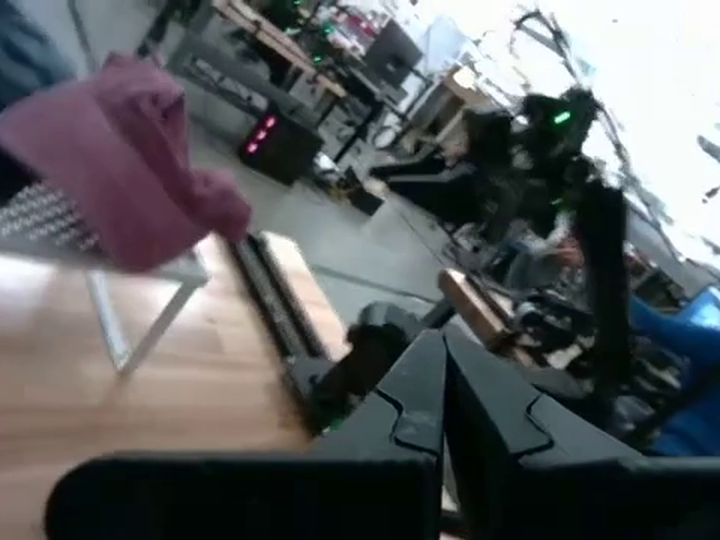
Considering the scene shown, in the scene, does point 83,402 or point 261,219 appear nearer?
point 83,402

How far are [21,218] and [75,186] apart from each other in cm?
4.9

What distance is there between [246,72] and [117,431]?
3300 millimetres

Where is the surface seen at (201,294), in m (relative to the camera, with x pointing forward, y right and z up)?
(0.666, -0.211, -0.033)

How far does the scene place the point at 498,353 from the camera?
152.5 cm

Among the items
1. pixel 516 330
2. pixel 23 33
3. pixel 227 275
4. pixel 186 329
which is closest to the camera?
pixel 23 33

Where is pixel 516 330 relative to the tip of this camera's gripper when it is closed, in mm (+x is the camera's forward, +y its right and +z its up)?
(1408, 483, -174)

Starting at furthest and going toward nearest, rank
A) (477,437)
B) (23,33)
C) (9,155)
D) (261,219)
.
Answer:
(261,219) > (23,33) > (9,155) > (477,437)

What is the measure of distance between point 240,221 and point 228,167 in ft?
9.909

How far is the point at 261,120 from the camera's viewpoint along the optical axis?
3436mm

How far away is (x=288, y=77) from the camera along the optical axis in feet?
11.625

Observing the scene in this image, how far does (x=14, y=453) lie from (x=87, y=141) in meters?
0.231

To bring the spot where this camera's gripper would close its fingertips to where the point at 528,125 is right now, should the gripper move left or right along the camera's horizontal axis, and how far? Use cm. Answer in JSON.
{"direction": "right", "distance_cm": 15.6}

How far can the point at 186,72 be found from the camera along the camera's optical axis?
3345mm

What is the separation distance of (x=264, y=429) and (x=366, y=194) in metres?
3.919

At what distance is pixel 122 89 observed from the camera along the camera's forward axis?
15.79 inches

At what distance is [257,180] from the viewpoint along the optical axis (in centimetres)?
350.0

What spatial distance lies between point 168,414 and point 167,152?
25.2cm

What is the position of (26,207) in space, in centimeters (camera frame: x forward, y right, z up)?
(34.6, -22.7, 4.2)

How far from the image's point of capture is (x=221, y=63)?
128.41 inches

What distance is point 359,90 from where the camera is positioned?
12.770 ft

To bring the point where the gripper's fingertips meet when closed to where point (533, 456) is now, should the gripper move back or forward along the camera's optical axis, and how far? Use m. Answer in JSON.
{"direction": "back", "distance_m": 0.053}

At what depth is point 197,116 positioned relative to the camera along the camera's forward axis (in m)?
3.632

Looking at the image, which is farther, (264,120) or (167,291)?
(264,120)

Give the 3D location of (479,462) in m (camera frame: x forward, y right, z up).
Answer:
(0.071, 0.018, -0.029)

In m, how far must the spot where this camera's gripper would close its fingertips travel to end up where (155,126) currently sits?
0.355

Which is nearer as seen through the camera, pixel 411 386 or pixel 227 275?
pixel 411 386
